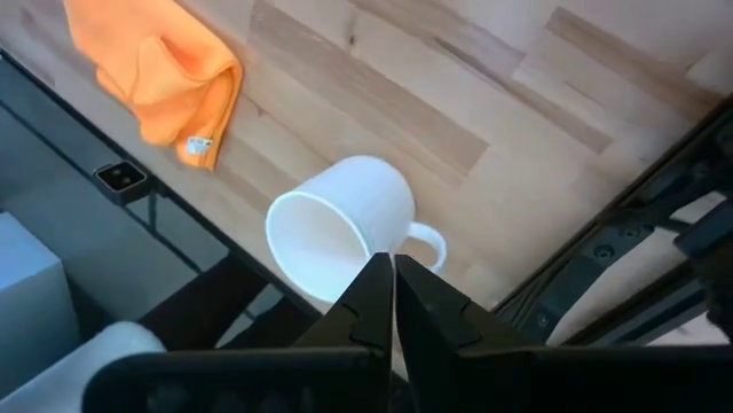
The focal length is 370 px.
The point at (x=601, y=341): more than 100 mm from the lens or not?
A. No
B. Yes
B.
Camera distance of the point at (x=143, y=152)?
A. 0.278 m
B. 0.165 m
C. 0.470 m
C.
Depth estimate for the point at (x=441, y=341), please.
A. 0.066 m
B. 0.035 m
A.
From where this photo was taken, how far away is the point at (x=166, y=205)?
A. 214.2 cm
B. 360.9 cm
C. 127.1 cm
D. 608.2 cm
A.
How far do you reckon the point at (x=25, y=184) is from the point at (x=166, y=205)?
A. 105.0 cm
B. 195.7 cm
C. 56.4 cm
B.
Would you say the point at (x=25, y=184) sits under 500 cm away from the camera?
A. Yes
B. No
A.
